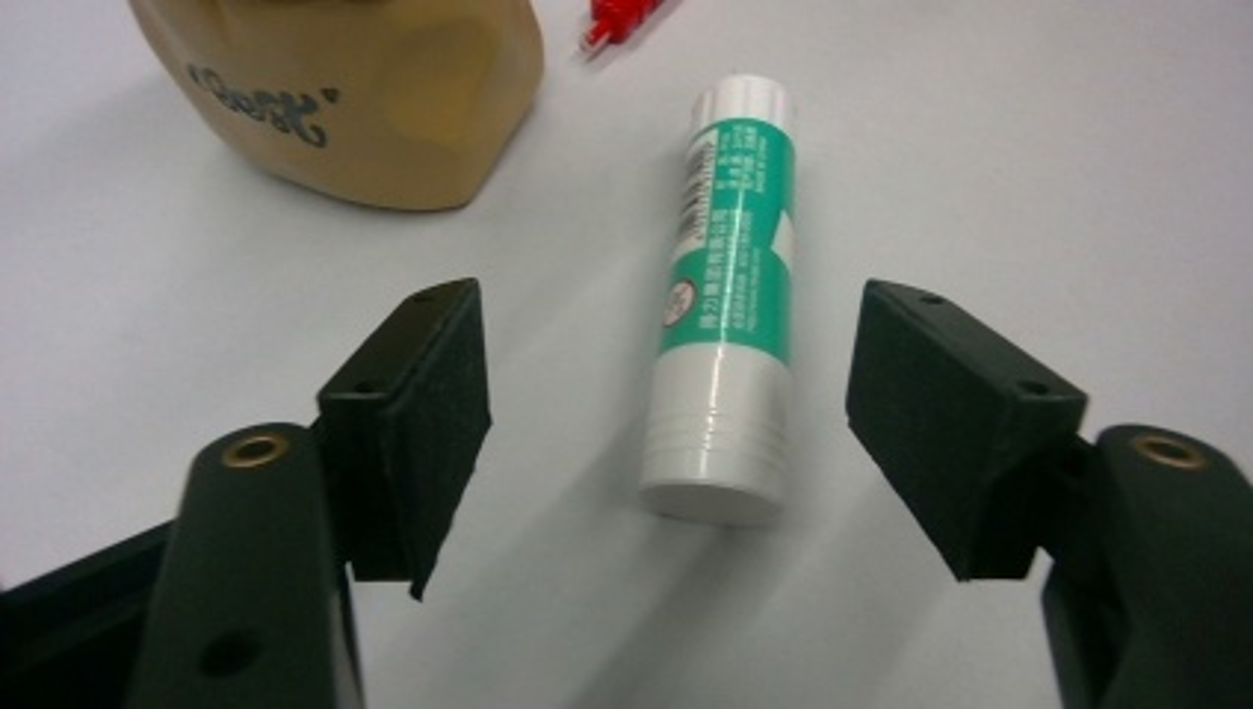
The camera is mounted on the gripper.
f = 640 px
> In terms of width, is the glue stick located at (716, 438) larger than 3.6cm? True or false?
false
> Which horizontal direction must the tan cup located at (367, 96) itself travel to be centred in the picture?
right
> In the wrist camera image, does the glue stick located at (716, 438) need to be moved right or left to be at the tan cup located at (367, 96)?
left
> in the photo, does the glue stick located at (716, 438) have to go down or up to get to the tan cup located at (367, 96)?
up
